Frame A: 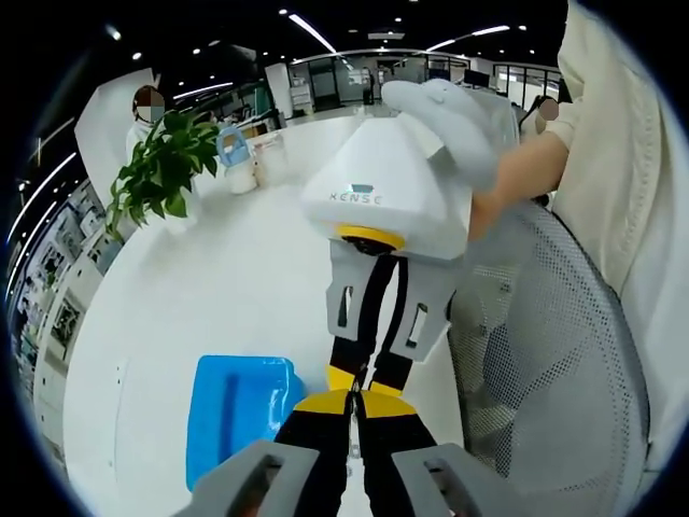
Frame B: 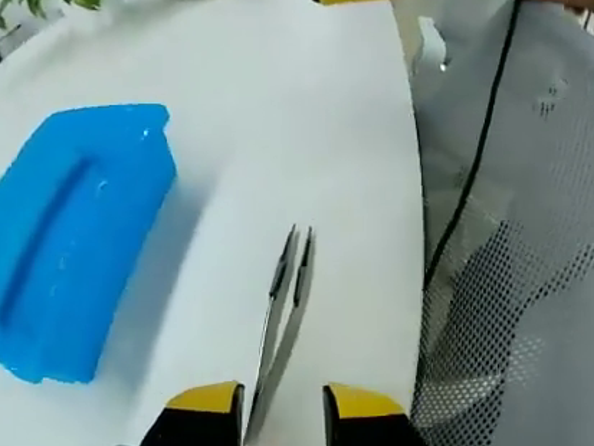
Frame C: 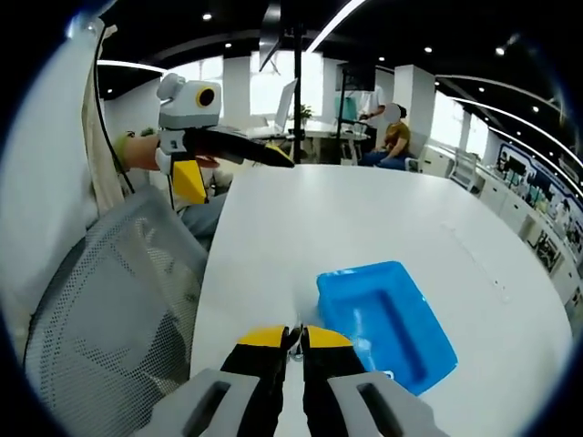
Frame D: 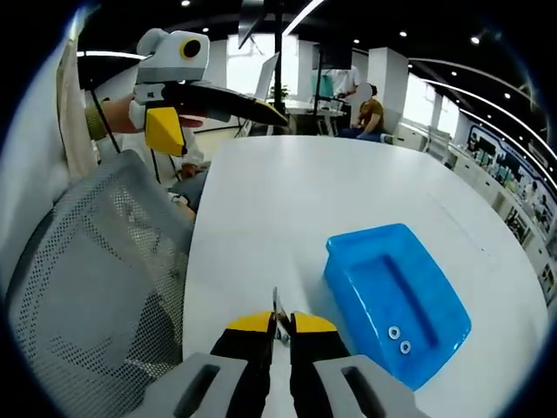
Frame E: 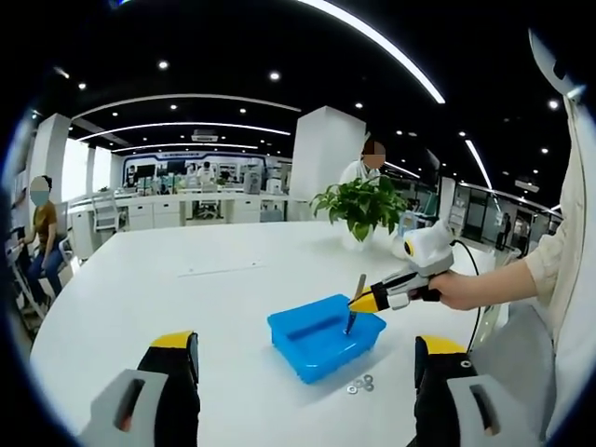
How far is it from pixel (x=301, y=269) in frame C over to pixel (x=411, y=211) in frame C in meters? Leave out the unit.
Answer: 0.376
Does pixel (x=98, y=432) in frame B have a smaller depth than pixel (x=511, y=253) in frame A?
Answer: yes
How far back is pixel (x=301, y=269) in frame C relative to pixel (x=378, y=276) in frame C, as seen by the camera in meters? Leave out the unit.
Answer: 0.055
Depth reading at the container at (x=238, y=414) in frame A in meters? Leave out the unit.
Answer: 0.205
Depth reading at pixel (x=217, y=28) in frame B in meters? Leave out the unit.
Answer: 0.364
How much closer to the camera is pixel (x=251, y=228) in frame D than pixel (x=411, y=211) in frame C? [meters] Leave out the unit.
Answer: 0.200
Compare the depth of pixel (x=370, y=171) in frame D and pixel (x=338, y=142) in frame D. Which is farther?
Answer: pixel (x=338, y=142) in frame D
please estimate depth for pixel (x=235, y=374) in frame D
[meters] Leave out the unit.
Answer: 0.044
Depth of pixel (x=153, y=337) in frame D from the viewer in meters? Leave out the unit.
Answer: 0.132
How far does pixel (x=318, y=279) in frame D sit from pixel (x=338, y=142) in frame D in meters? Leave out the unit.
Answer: 0.616
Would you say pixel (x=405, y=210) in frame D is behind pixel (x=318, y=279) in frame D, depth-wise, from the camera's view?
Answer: yes
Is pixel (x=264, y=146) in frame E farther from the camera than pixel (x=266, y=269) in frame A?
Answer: yes
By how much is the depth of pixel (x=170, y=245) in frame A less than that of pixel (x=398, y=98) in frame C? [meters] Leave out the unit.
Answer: 2.226
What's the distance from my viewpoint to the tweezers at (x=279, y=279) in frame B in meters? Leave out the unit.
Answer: 0.158
